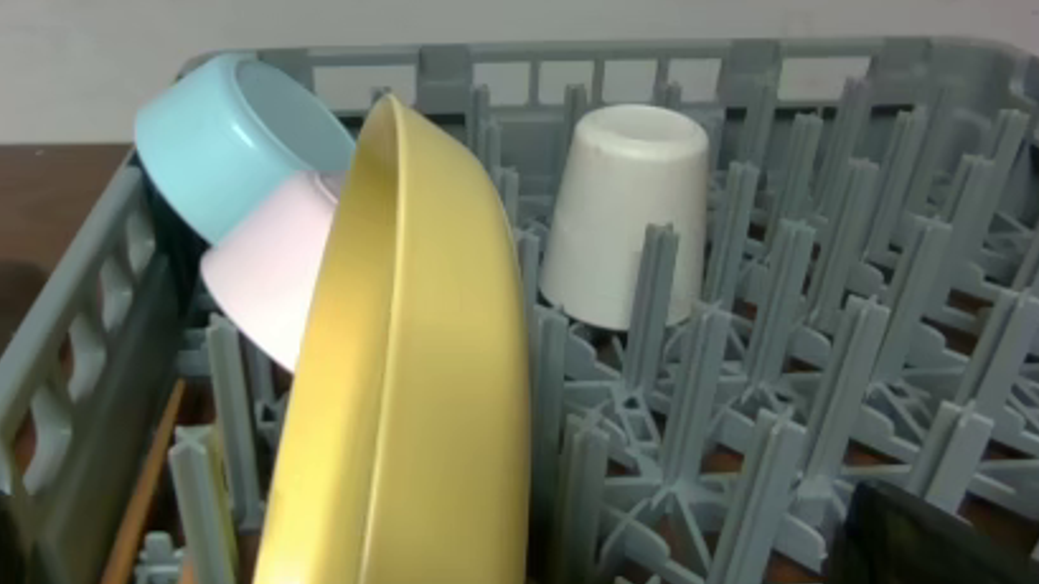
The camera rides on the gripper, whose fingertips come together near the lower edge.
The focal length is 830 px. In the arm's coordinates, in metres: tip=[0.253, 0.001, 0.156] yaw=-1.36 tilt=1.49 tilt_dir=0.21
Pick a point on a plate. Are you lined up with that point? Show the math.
Plate: at (400, 438)
Going straight down, the gripper lands at: (412, 559)
Offset right in the picture ~ 0.000 m
Offset up in the picture ~ -0.001 m
Picture right, in the arm's axes = (cos(yaw), sin(yaw)) = (cos(-1.36), sin(-1.36)) = (0.209, -0.978)
Picture up, in the arm's axes = (-sin(yaw), cos(yaw)) = (0.978, 0.209)
Move = offset right * picture right + offset up * picture up = 0.000 * (0.209, -0.978) + (-0.001) * (0.978, 0.209) = (-0.001, 0.000) m
Goal = tip + move = (0.253, 0.001) + (-0.001, 0.000) = (0.252, 0.001) m
Length of the move = sqrt((-0.001)**2 + 0.000**2) = 0.001 m
Lined up (within 0.02 m)? 0.001 < 0.02, so yes
